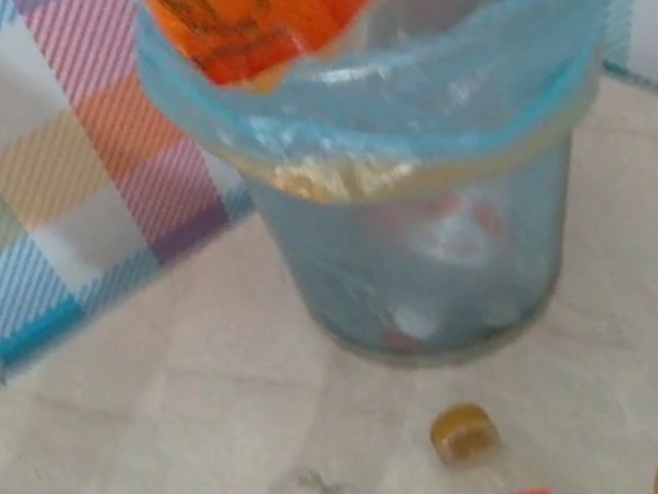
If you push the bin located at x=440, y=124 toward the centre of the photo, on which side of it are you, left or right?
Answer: right
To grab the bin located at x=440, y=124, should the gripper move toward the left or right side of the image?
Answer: right
